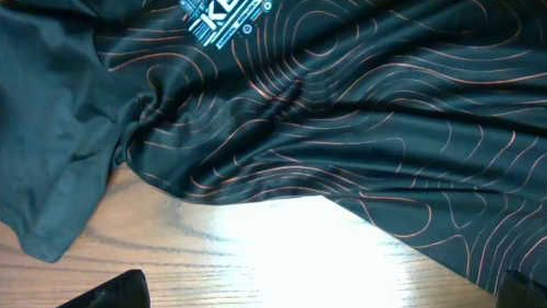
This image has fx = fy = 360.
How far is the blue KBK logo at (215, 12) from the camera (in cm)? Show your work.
Physical size: about 6.1 cm
Endpoints: (186, 12), (266, 12)
Apparent size = 266 - 186 = 80 px
Distance = focal length * physical size / apparent size = 360 * 6.1 / 80 = 27.4 cm
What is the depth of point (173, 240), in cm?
32.1
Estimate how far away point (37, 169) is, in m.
0.313
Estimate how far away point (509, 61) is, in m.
0.267
